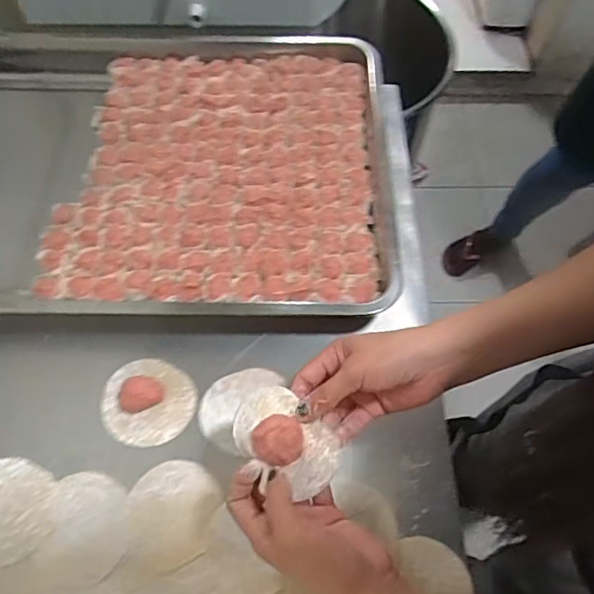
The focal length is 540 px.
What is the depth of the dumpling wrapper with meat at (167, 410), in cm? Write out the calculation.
Endpoints: (100, 404), (197, 404)
Real size ≈ 9.1 cm
Apparent size = 197 - 100 = 97 px
Distance from the camera = focal length * real size / apparent size = 540 * 9.1 / 97 = 50.7 cm
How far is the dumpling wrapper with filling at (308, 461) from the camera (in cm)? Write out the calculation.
Endpoints: (292, 392), (293, 501)
Real size ≈ 7.9 cm
Apparent size = sqrt((293 - 292)^2 + (501 - 392)^2) = 109 px
Distance from the camera = focal length * real size / apparent size = 540 * 7.9 / 109 = 39.1 cm
